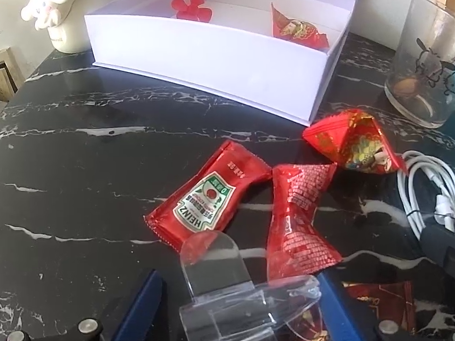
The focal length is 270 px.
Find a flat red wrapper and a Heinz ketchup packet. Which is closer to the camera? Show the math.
Flat red wrapper: pixel (375, 298), depth ≈ 11.2 cm
Heinz ketchup packet: pixel (207, 197), depth ≈ 14.1 cm
Comparison: 11.2 < 14.1
Closer to the camera: flat red wrapper
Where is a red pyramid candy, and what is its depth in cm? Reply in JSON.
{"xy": [353, 142], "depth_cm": 14.6}
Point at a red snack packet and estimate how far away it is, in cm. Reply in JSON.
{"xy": [298, 223], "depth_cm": 13.2}
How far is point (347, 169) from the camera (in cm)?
15.7
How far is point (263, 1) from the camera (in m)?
0.304
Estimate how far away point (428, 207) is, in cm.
15.7
